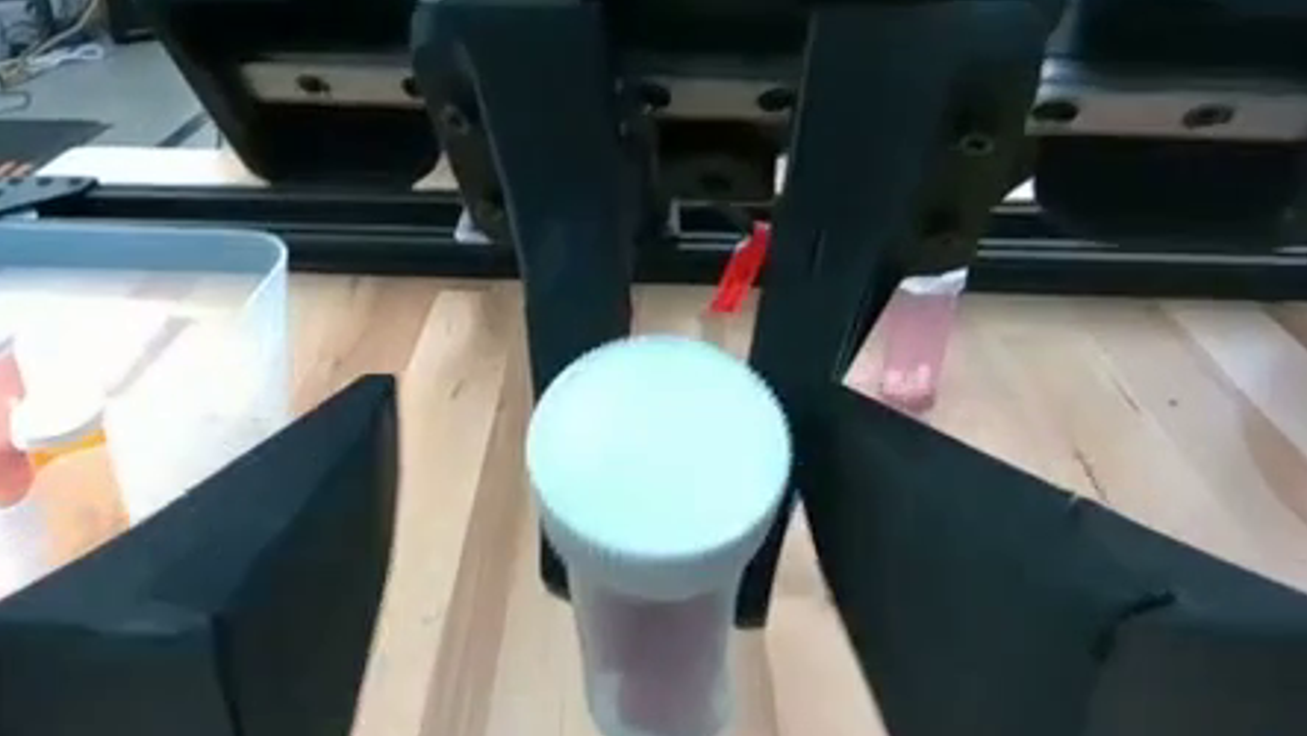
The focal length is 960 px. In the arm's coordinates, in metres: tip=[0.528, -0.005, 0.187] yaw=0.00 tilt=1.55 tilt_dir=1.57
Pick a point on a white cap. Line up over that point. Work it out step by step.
White cap: pixel (660, 451)
Where the gripper would land: (602, 416)
Error right in the picture ≈ 0.004 m
Error up in the picture ≈ -0.015 m
Picture right, in the arm's axes = (cos(yaw), sin(yaw)) = (cos(0.00), sin(0.00)) = (1.000, 0.000)
Picture up, in the arm's axes = (-sin(yaw), cos(yaw)) = (0.000, 1.000)
Move = error right · picture right + error up · picture up = 0.004 · (1.000, 0.000) + (-0.015) · (0.000, 1.000) = (0.004, -0.015) m
New position = tip + move = (0.528, -0.005) + (0.004, -0.015) = (0.532, -0.020) m
Distance to move = √(0.004² + (-0.015)²) = 0.016 m
Lined up before moving (within 0.02 m)? 0.016 < 0.02, so yes
